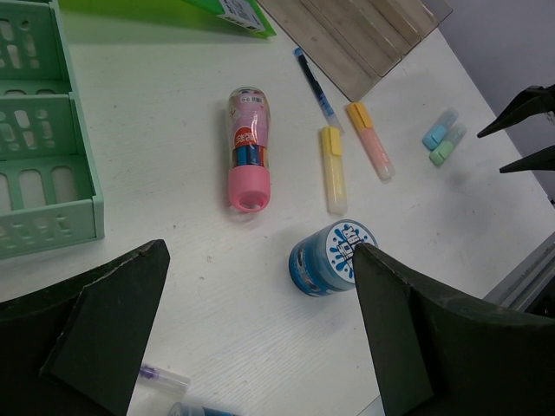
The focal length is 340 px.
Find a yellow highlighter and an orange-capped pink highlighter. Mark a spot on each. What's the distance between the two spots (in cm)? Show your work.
Yellow highlighter: pixel (330, 134), depth ≈ 43.3 cm
Orange-capped pink highlighter: pixel (357, 110), depth ≈ 47.5 cm
Offset across the image ≈ 6.3 cm
Depth offset = 47.5 - 43.3 = 4.2 cm
Distance = √(offset across the image² + depth offset²) = √(6.3² + 4.2²) = 7.6 cm
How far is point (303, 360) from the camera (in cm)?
33.3
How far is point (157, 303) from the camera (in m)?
0.140
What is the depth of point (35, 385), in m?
0.070
